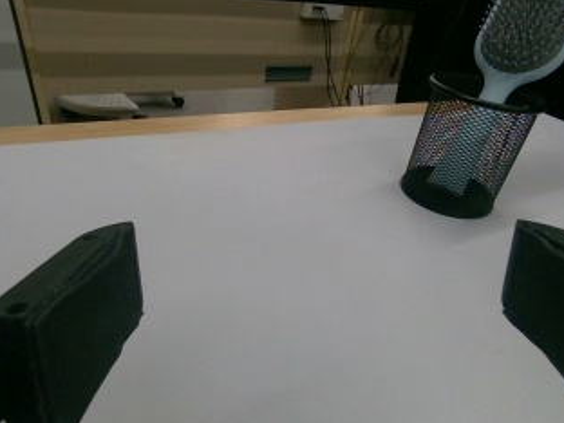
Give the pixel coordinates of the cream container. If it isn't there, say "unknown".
unknown
What's the distance from my viewpoint to the hairbrush? Say it as you would aloud. If it isn't there, say "unknown".
twelve inches
